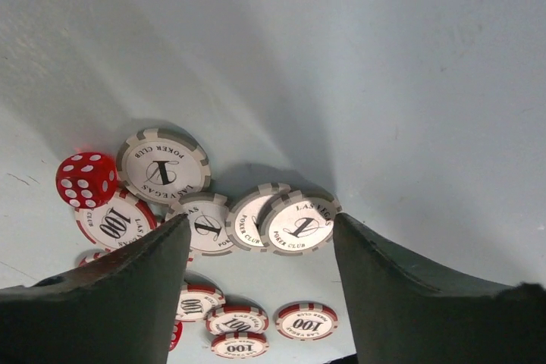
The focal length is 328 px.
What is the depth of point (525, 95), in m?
0.118
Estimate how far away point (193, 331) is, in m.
0.222
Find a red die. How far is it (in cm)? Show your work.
Pixel: (87, 179)
Edge pixels: (83, 152), (91, 207)
Size in the image = sqrt((91 - 83)^2 + (207 - 152)^2) = 56 px
Real size: about 2.3 cm
Distance = focal length * real size / size in the image = 328 * 2.3 / 56 = 13.5 cm
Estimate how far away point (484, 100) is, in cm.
11.9
